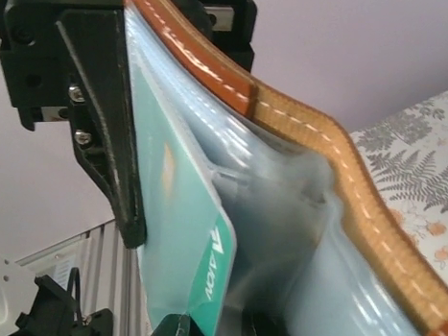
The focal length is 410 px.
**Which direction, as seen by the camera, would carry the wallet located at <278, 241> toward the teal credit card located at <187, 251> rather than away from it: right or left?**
Left

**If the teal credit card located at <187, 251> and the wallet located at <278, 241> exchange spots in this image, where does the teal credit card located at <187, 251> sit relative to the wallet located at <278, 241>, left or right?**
Right

